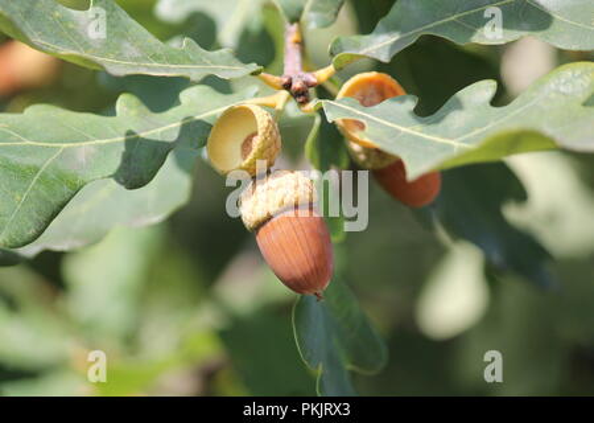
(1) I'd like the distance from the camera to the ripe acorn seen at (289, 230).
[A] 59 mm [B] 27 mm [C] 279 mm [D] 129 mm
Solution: [C] 279 mm
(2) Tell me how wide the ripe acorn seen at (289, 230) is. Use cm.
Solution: 1.4 cm
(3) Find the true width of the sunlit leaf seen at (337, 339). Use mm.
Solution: 25 mm
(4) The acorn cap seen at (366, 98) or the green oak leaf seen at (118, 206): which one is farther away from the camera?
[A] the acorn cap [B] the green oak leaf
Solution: [B] the green oak leaf
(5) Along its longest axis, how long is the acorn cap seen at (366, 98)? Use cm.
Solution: 1.6 cm
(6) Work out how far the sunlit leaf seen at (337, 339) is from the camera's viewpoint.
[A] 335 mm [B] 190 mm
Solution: [A] 335 mm
